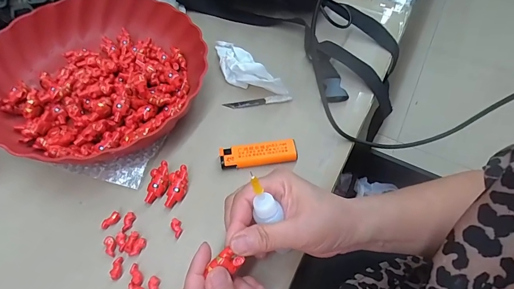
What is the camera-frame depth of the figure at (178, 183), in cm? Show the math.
Opposite edges: (180, 165), (174, 205)
Actual span parallel to the image plane ≈ 4.0 cm
Apparent span = √((180 - 174)² + (205 - 165)²) = 40 px
Focal length ≈ 330 px
Distance from the camera = focal length × actual span / apparent span = 330 × 4.0 / 40 = 33.0 cm
